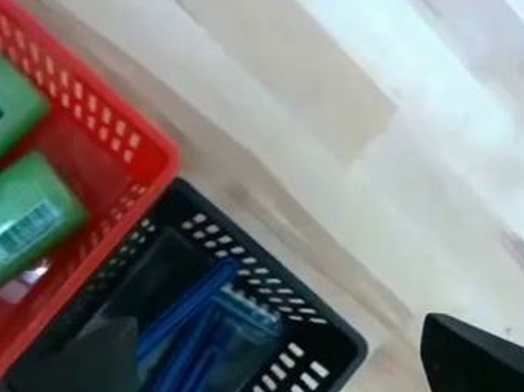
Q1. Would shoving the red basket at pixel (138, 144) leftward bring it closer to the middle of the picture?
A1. no

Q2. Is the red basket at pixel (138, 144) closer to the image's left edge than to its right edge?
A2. yes

